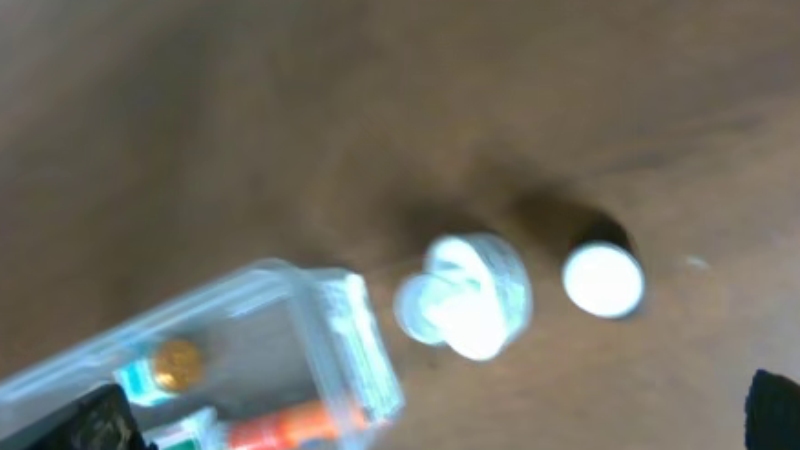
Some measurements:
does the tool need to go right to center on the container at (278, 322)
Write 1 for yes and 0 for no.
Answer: 0
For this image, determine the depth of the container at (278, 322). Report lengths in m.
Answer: Roughly 0.444 metres.
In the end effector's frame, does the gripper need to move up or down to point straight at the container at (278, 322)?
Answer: Down.
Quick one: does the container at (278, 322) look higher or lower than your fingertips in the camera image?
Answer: Higher.
